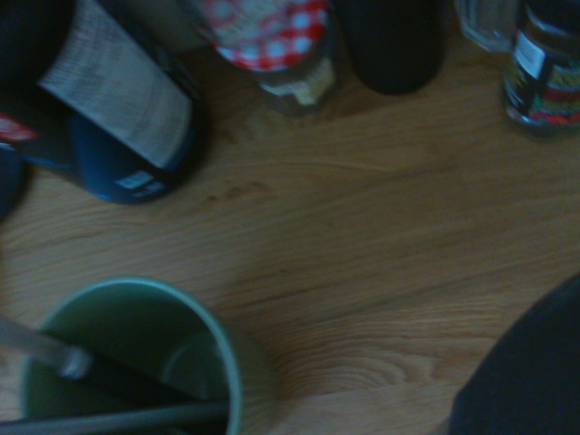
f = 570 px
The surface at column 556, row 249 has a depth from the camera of 36.7 centimetres.
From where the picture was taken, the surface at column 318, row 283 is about 39.6 centimetres away.
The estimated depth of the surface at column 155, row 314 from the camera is 34.0 centimetres.
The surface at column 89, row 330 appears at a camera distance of 31.0 centimetres.
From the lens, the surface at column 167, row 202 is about 44.0 centimetres away.
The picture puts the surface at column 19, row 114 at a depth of 31.6 centimetres.
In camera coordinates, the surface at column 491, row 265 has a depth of 37.2 centimetres.
